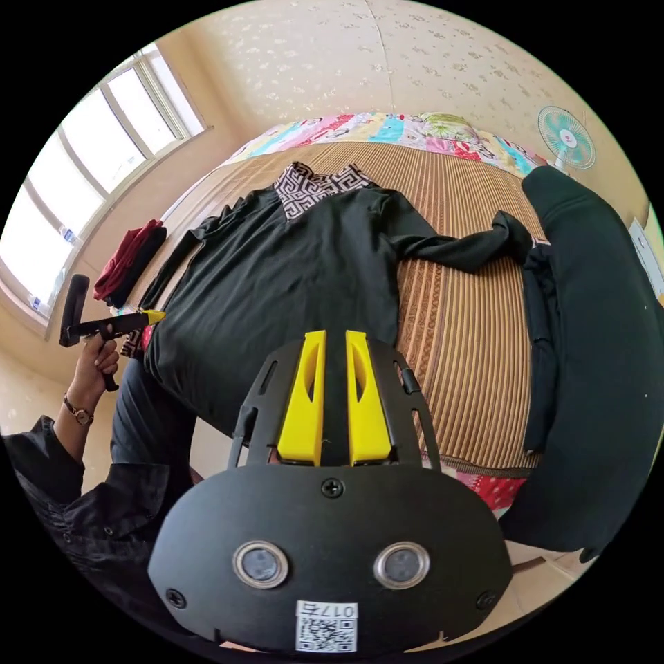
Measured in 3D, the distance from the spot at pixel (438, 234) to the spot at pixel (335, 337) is 10 inches.
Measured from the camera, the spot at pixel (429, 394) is 8 inches away.
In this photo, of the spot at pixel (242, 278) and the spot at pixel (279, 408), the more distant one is the spot at pixel (242, 278).
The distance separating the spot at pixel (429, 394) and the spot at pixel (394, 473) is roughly 7 inches.
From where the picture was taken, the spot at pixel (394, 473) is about 2 inches away.
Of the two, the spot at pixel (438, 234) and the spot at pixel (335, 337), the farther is the spot at pixel (438, 234).
